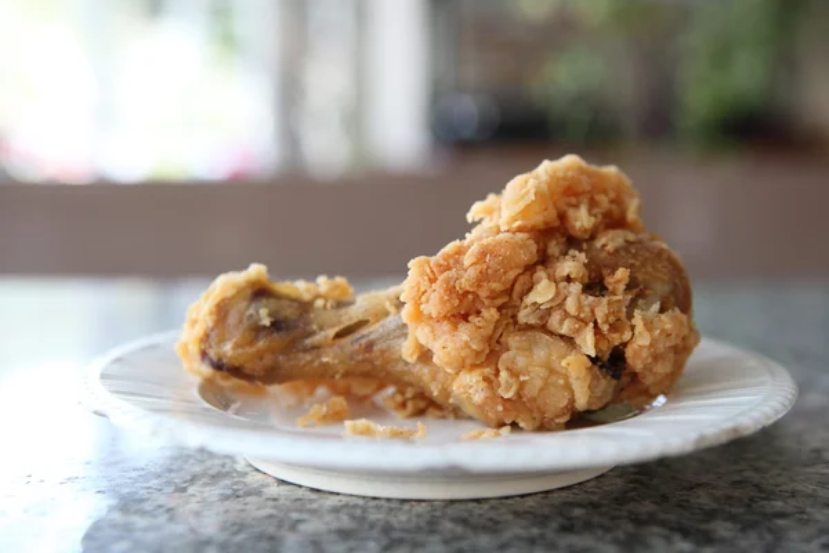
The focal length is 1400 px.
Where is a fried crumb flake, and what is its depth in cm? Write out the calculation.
Pixel: (383, 430)
Endpoints: (344, 425), (424, 434)
Span in the image = √((424 - 344)² + (434 - 425)²) = 81 px
Real span ≈ 1.9 cm
Distance = focal length × real span / span in the image = 1400 × 1.9 / 81 = 32.8 cm
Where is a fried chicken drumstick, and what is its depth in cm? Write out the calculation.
Pixel: (480, 313)
Endpoints: (177, 346), (687, 288)
Span in the image = √((687 - 177)² + (346 - 288)²) = 513 px
Real span ≈ 12.6 cm
Distance = focal length × real span / span in the image = 1400 × 12.6 / 513 = 34.4 cm
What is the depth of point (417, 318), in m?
0.334
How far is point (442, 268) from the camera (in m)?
0.334
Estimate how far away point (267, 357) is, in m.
0.356
